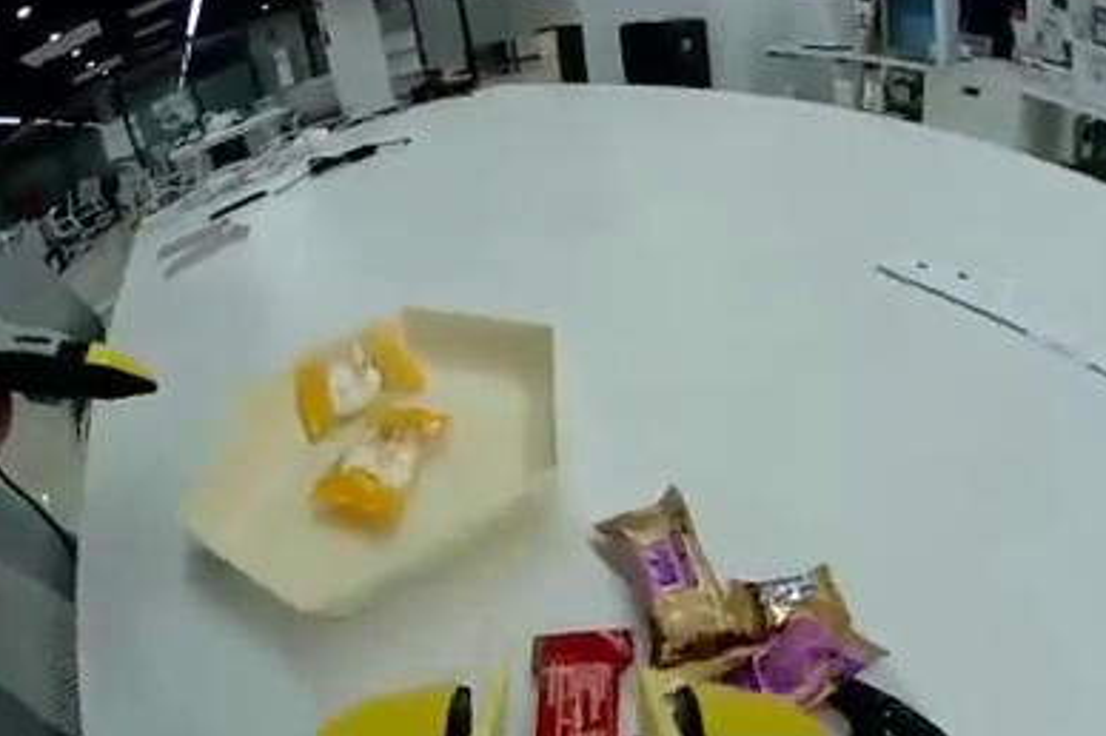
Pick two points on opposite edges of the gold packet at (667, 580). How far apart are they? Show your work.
Actual size ≈ 2.7 cm
Edges: (639, 593), (707, 563)
Size in pixels = √((707 - 639)² + (593 - 563)²) = 74 px
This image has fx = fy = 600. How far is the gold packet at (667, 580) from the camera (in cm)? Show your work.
Depth = focal length · actual size / size in pixels = 600 · 2.7 / 74 = 21.9 cm
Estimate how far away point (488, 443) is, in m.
0.299
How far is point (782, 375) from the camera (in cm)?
32.1
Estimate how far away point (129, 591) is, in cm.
25.1
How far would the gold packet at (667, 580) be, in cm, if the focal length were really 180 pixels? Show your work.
Depth = focal length · actual size / size in pixels = 180 · 2.7 / 74 = 6.6 cm
